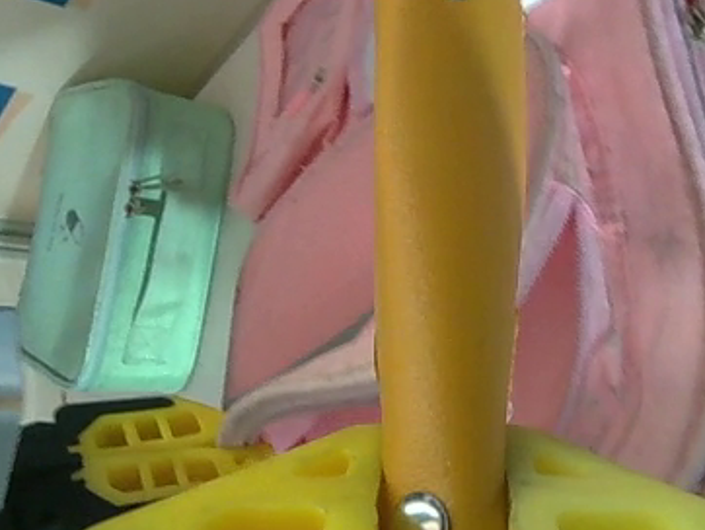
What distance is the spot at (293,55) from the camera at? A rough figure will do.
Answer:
0.44 meters
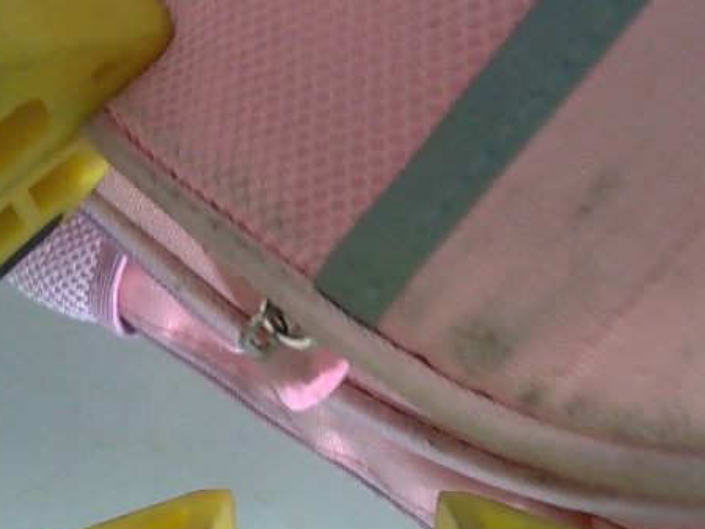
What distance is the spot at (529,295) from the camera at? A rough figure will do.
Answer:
0.07 meters
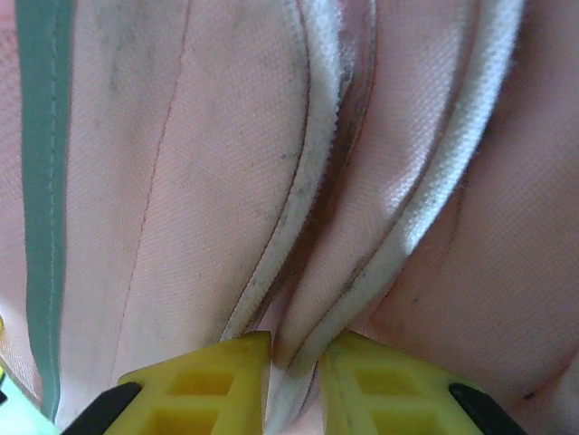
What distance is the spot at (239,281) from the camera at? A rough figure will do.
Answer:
0.08 meters
